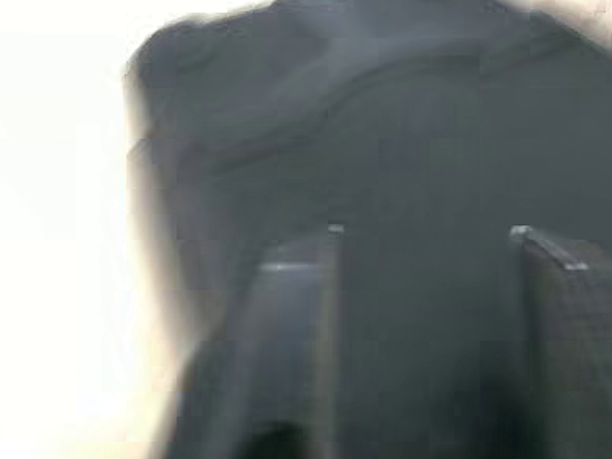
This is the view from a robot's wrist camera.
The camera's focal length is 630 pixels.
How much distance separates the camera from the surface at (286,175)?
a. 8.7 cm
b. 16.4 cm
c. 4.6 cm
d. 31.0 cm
b
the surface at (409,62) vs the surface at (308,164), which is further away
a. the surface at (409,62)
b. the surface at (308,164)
a
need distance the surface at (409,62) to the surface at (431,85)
1.3 cm
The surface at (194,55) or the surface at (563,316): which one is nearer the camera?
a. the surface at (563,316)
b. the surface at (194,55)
a
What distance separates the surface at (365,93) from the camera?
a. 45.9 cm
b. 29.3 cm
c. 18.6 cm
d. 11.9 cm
c
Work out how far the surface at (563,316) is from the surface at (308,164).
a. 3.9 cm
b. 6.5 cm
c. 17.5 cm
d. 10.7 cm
d
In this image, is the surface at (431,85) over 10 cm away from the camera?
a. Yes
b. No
a
